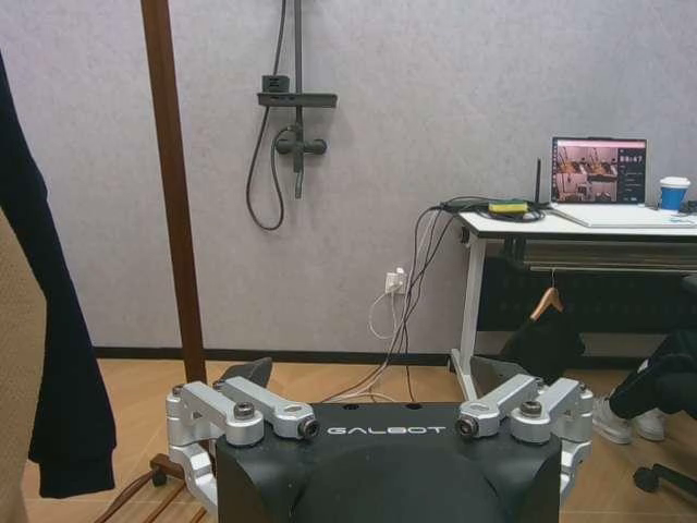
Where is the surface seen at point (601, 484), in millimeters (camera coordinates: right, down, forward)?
(753, 651, 1274)

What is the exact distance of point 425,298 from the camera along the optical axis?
6.007ft

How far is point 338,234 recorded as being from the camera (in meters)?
1.756

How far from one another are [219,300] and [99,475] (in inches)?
54.62

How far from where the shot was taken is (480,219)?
1342 mm

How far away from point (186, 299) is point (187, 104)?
0.937 meters

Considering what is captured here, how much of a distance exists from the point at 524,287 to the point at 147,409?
1486mm

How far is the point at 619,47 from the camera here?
5.033 ft

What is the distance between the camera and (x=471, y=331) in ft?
5.252

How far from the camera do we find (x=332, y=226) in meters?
1.745

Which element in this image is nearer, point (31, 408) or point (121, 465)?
point (31, 408)

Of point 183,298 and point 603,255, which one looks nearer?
point 183,298

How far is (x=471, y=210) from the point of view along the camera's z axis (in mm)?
1456

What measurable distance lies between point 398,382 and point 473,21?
1.414m

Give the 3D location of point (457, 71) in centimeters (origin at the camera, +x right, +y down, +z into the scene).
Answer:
(39.4, -72.0, 156.6)

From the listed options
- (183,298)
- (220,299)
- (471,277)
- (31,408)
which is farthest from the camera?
(220,299)

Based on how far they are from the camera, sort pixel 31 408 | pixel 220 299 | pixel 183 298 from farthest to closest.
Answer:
pixel 220 299 → pixel 183 298 → pixel 31 408

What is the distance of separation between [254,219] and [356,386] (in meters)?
0.800

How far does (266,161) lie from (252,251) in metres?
0.370

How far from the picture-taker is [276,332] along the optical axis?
6.203 ft

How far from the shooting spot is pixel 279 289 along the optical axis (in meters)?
1.828

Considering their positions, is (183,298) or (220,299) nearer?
(183,298)

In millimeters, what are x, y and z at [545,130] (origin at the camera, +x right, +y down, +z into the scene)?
(740, -523, 1624)
